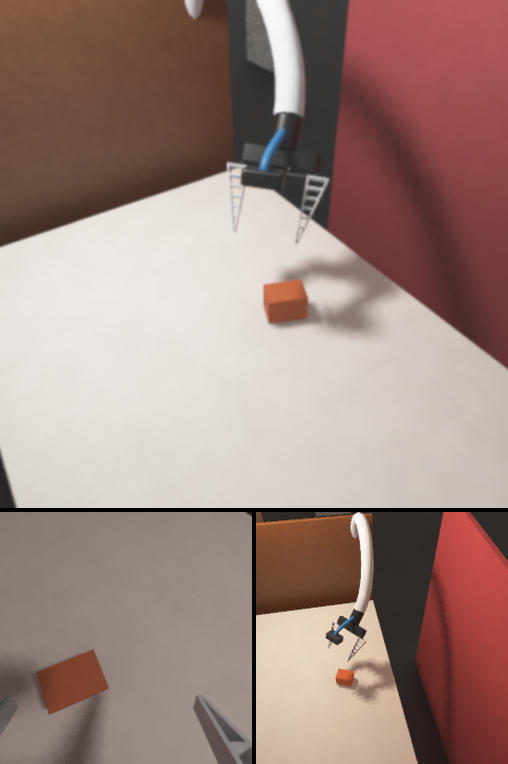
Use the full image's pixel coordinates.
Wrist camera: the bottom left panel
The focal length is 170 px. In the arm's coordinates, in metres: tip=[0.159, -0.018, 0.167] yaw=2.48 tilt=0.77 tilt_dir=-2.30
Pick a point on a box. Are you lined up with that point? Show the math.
Box: at (71, 681)
Spot straight below the gripper: (107, 694)
Gap right in the image ~ -0.037 m
Gap up in the image ~ 0.015 m
Image right, in the arm's axes = (cos(yaw), sin(yaw)) = (cos(2.48), sin(2.48)) = (-0.789, 0.614)
Image up, in the arm's axes = (-sin(yaw), cos(yaw)) = (-0.614, -0.789)
Move = gap right * image right + gap up * image up = -0.037 * (-0.789, 0.614) + 0.015 * (-0.614, -0.789) = (0.020, -0.035) m
New position = tip + move = (0.159, -0.018) + (0.020, -0.035) = (0.179, -0.053) m
Distance to move = sqrt(0.020**2 + (-0.035)**2) = 0.040 m
Lined up (within 0.02 m)? 0.040 >= 0.02, so no
